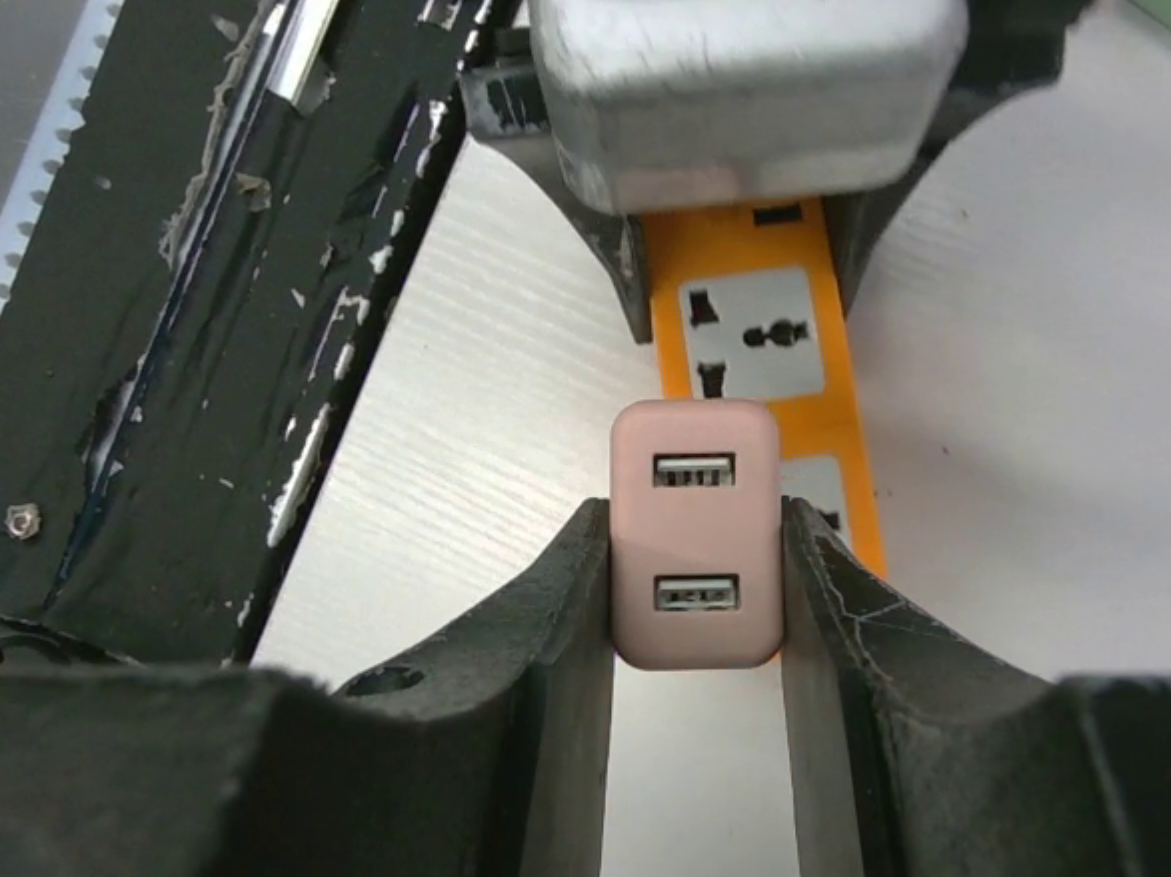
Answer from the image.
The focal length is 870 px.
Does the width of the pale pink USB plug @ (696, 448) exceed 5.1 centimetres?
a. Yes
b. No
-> b
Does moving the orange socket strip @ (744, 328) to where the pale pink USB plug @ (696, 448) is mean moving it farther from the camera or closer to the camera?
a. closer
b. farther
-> a
